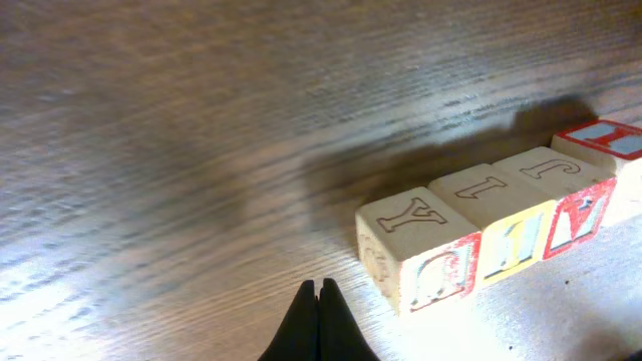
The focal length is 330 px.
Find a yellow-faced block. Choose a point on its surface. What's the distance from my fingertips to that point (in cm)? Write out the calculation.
Where the fingertips would meet: pixel (318, 296), depth ≈ 9.5 cm
Yellow-faced block: pixel (505, 206), depth ≈ 10.9 cm
Ahead = object depth − fingertip depth = 10.9 − 9.5 = 1.4 cm
Right of the fingertips ≈ 6.2 cm
Down from the fingertips ≈ -2.5 cm
Total distance = √(ahead² + right² + down²) = √(1.4² + 6.2² + (-2.5)²) = 6.8 cm
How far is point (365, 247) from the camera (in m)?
0.118
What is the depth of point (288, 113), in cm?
9.4
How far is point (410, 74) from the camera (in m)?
0.103
